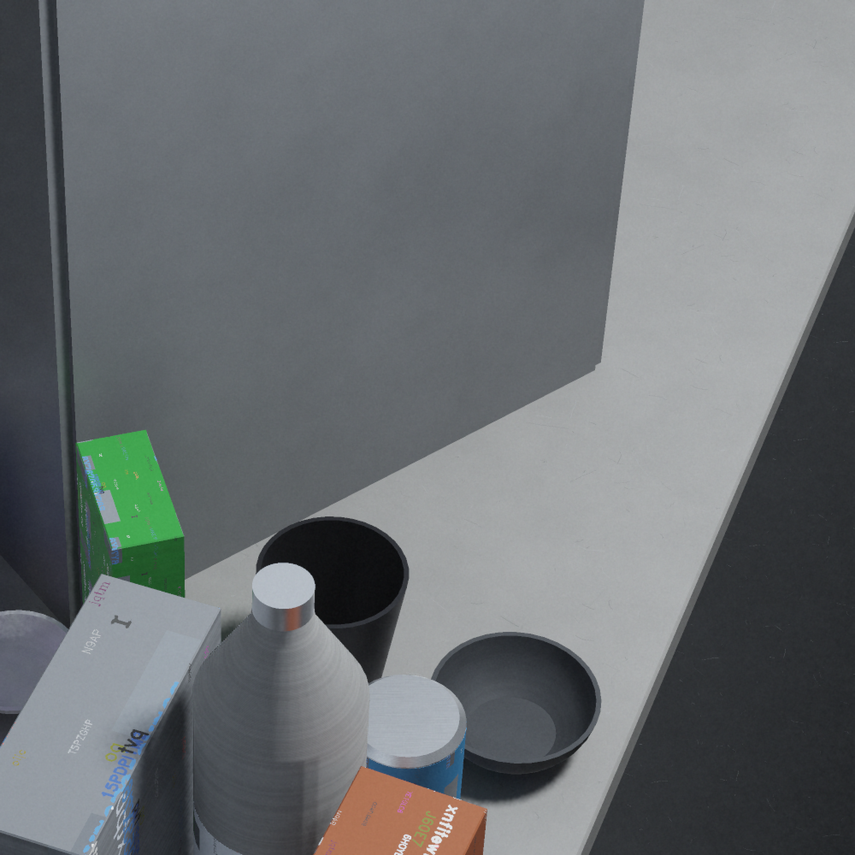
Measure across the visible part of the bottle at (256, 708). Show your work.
Actual size ≈ 8.7 cm
Endpoints: (192, 708), (368, 708)
Size in the image = 368 − 192 = 176 px
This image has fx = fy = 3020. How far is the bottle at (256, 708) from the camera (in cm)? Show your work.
Depth = focal length × actual size / size in the image = 3020 × 8.7 / 176 = 149.3 cm
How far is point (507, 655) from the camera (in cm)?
180.3
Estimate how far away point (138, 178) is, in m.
1.62
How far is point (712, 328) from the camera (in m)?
2.06
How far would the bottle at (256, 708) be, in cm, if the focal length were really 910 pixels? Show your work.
Depth = focal length × actual size / size in the image = 910 × 8.7 / 176 = 45.0 cm
